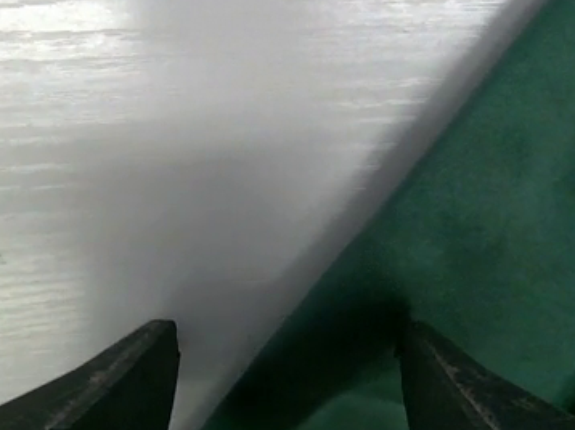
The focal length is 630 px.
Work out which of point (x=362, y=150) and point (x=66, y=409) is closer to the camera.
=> That would be point (x=66, y=409).
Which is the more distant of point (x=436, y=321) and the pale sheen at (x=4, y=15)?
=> Point (x=436, y=321) is further.
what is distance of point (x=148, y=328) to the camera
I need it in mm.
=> Depth: 135 mm.
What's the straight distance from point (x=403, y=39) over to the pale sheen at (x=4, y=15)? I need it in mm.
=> The distance is about 81 mm.
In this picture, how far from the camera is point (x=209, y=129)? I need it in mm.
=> Depth: 138 mm.
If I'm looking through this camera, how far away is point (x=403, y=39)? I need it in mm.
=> It's roughly 137 mm from the lens.
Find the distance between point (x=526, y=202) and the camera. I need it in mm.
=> Maybe 148 mm.
